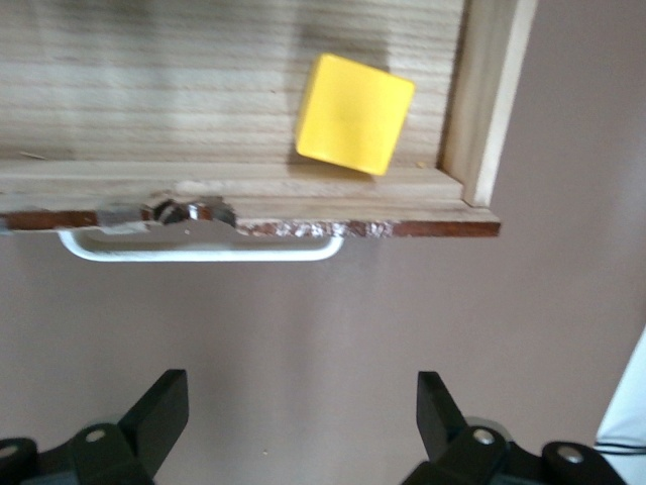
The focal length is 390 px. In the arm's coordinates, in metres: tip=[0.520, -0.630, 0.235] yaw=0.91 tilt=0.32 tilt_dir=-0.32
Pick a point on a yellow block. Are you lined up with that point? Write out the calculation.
Yellow block: at (355, 105)
Spot straight below the gripper: (287, 218)
Gap right in the picture ≈ 0.037 m
Gap up in the picture ≈ 0.111 m
Picture right, in the arm's axes = (cos(yaw), sin(yaw)) = (cos(0.91), sin(0.91)) = (0.614, 0.790)
Picture up, in the arm's axes = (-sin(yaw), cos(yaw)) = (-0.790, 0.614)
Move = gap right × picture right + gap up × picture up = 0.037 × (0.614, 0.790) + 0.111 × (-0.790, 0.614) = (-0.065, 0.097) m
New position = tip + move = (0.520, -0.630) + (-0.065, 0.097) = (0.455, -0.533) m
Distance to move = √((-0.065)² + 0.097²) = 0.117 m
Lined up (within 0.02 m)? 0.117 ≥ 0.02, so no
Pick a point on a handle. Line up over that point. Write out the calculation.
Handle: at (301, 250)
Spot straight below the gripper: (287, 218)
Gap right in the picture ≈ 0.007 m
Gap up in the picture ≈ 0.026 m (measured parallel to the ground, though from here the point appears below the landing spot)
Picture right, in the arm's axes = (cos(yaw), sin(yaw)) = (cos(0.91), sin(0.91)) = (0.614, 0.790)
Picture up, in the arm's axes = (-sin(yaw), cos(yaw)) = (-0.790, 0.614)
Move = gap right × picture right + gap up × picture up = 0.007 × (0.614, 0.790) + 0.026 × (-0.790, 0.614) = (-0.016, 0.021) m
New position = tip + move = (0.520, -0.630) + (-0.016, 0.021) = (0.504, -0.609) m
Distance to move = √((-0.016)² + 0.021²) = 0.026 m
Lined up before the move (within 0.02 m)? 0.026 ≥ 0.02, so no
